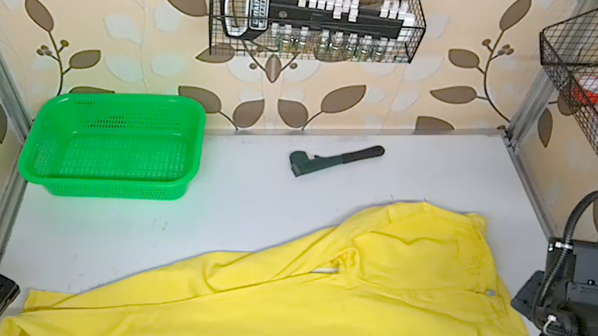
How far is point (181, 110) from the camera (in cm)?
116.8
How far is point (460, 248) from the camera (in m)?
1.004
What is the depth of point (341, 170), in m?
1.167
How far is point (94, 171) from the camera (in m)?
1.160
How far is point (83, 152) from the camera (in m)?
1.196
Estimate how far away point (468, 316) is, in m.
0.921
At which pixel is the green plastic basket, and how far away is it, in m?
(88, 146), 1.205 m
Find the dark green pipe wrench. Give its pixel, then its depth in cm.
(301, 163), 115.6 cm
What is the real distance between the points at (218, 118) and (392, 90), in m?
0.411
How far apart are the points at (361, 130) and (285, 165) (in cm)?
23.7
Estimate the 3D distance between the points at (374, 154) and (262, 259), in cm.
39.4
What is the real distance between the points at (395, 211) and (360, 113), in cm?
30.0
